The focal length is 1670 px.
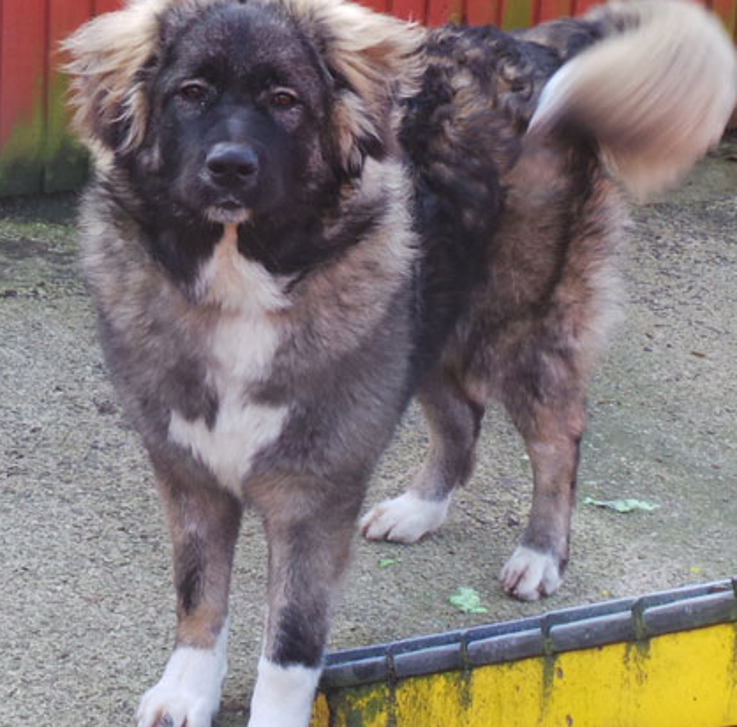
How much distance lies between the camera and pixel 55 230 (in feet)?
20.1

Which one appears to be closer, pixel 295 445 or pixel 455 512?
pixel 295 445

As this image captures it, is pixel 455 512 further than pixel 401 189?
Yes

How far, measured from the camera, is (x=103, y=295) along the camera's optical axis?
3265mm

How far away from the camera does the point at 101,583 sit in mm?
3842

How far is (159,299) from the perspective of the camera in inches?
124

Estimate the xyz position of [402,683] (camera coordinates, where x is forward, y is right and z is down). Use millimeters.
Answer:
(3162, 65, 606)

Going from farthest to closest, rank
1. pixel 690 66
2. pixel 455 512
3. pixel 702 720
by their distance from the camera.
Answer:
pixel 455 512 > pixel 690 66 > pixel 702 720

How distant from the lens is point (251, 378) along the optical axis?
311cm

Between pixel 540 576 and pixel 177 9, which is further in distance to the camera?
pixel 540 576

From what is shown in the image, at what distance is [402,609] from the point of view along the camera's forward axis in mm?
3892

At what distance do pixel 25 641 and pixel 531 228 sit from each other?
4.81 feet

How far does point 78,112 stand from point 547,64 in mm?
1209

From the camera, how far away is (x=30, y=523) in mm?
4094

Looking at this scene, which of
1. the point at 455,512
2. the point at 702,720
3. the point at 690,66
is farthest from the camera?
the point at 455,512

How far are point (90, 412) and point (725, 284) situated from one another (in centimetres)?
253

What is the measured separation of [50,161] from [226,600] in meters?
3.18

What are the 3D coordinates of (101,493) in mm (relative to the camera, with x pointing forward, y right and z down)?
(4273, -684, 332)

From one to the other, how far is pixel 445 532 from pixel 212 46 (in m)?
1.73

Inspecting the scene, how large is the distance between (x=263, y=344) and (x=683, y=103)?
3.71 feet

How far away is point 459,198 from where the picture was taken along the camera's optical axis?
365cm

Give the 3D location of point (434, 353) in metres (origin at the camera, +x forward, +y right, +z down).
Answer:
(3.65, 0.14, -0.02)

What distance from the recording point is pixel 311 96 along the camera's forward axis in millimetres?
3049
